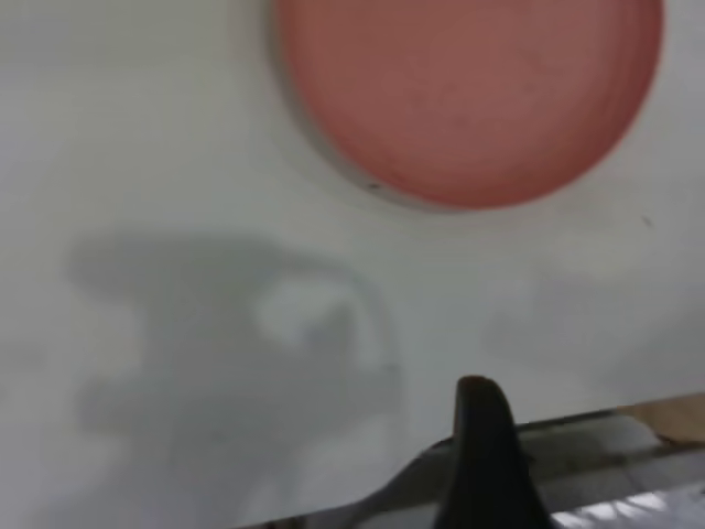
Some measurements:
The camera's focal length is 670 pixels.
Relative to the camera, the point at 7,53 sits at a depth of 30.7 cm.
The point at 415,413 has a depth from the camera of 34.9 cm.
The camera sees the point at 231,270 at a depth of 32.8 cm.
